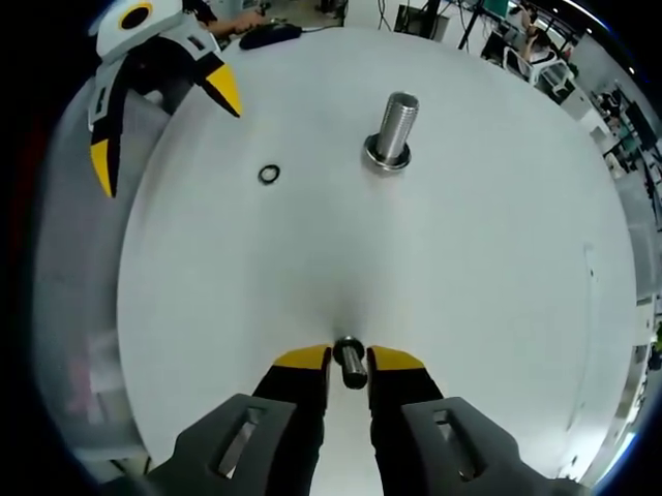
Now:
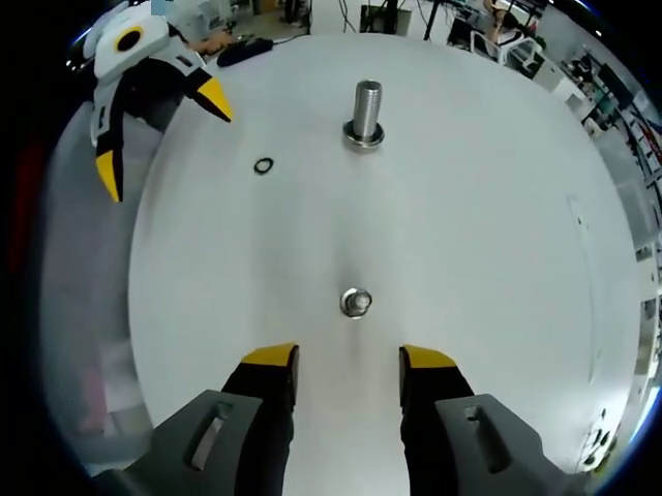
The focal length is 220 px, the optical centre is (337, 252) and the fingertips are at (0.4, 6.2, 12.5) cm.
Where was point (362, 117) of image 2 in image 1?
[390, 134]
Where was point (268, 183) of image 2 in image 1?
[273, 194]
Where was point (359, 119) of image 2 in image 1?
[385, 136]
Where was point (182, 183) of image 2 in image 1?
[181, 179]
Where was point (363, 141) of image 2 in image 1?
[386, 162]
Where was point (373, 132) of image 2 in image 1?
[399, 154]
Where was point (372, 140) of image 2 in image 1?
[397, 163]
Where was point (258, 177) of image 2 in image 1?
[262, 187]
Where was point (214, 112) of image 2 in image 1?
[222, 104]
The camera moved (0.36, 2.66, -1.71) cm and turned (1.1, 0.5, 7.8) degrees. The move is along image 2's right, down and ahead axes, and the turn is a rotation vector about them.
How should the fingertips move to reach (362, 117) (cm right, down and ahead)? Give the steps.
Match in image 1: (390, 134)
Lens distortion: too large to triangulate
Estimated depth ≈ 15.1 cm
Right of the camera ≈ 2.0 cm
Down from the camera ≈ -10.8 cm
From the fingertips = (right, down, depth) - fingertips = (2.0, -10.8, 15.1) - (0.4, 6.2, 12.5) = (1.6, -17.0, 2.6) cm
Would the fingertips close on that exact spot? no
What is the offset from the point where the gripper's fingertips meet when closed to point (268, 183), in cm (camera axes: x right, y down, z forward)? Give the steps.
Match in image 1: (273, 194)
Lens distortion: too large to triangulate
Estimated depth ≈ 17.8 cm
Right of the camera ≈ -6.0 cm
Down from the camera ≈ -6.0 cm
From the fingertips = (right, down, depth) - fingertips = (-6.0, -6.0, 17.8) - (0.4, 6.2, 12.5) = (-6.4, -12.2, 5.3) cm
Would the fingertips close on that exact spot? no
